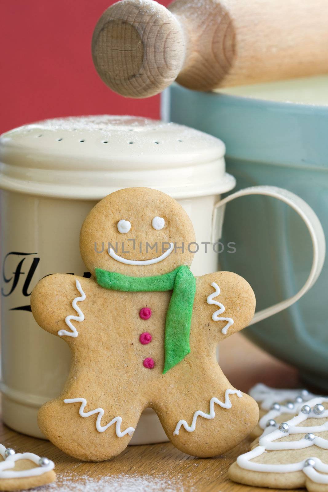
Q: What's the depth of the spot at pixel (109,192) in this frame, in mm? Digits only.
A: 376
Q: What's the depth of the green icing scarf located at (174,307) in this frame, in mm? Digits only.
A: 369
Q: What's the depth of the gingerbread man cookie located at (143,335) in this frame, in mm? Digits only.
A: 370
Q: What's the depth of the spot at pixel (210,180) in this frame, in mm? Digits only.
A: 396
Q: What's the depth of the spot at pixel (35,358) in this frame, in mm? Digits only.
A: 398
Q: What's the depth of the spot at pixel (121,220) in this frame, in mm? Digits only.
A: 367
